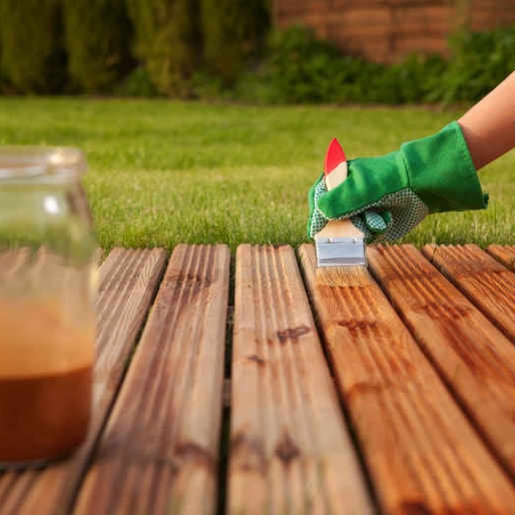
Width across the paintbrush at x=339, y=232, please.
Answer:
0.05m
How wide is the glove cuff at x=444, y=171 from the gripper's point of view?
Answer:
0.08m
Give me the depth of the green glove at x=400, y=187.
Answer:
1.40m
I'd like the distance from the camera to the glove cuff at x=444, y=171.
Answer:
1.40m
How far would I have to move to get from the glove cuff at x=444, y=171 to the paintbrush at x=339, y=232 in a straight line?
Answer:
0.12m
